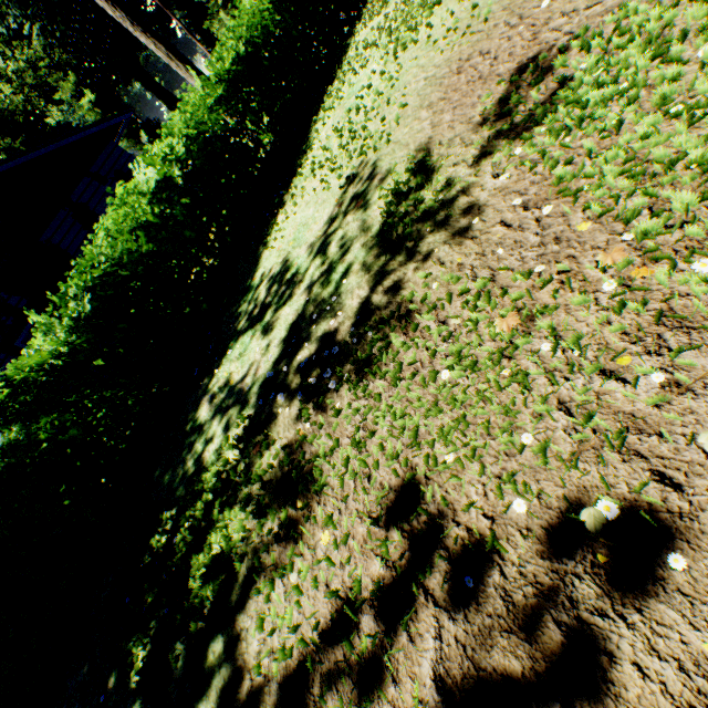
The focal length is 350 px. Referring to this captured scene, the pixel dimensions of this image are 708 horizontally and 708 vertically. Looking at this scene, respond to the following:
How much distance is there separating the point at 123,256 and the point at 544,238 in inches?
265

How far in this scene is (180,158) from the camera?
725cm

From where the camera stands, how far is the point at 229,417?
16.1 ft

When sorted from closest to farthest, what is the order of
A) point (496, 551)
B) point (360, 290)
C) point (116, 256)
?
point (496, 551), point (360, 290), point (116, 256)

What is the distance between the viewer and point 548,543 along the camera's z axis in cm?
191

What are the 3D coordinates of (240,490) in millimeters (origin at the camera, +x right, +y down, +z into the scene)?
(-1267, 1526, 3955)

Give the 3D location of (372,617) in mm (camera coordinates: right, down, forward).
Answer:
(123, 1773, 2379)

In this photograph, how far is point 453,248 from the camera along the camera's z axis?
342cm

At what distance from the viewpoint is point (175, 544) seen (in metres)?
4.28

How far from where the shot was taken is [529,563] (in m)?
1.93

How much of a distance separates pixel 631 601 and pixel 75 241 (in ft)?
51.8

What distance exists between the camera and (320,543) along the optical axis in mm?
2906

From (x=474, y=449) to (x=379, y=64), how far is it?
7917 mm

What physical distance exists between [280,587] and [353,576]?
786 mm

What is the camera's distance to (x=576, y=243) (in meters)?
2.53

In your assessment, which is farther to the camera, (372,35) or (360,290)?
(372,35)

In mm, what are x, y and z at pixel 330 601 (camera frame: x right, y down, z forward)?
(-177, 1837, 2631)

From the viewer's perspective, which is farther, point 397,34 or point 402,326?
point 397,34

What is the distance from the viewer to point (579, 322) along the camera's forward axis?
2242 mm

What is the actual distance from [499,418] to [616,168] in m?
1.99

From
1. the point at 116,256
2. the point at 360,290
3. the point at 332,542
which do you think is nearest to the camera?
the point at 332,542

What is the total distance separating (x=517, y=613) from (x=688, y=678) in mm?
668

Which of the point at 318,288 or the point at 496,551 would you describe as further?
the point at 318,288
